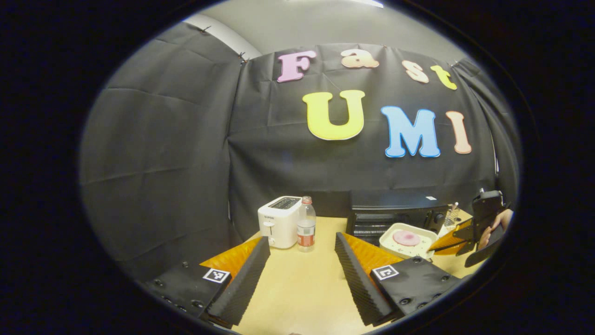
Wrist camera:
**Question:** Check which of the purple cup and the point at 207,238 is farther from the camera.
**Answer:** no purple cup visible

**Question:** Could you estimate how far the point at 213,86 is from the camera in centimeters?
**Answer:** roughly 71.7 centimetres

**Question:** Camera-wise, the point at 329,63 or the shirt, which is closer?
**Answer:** no shirt in view

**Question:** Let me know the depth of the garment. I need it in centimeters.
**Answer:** not in frame

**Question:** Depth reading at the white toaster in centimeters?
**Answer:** roughly 46.9 centimetres

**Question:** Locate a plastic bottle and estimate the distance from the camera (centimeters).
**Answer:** 306,218, 45.5 centimetres

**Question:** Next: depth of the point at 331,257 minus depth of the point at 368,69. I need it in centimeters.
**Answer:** roughly -23.8 centimetres

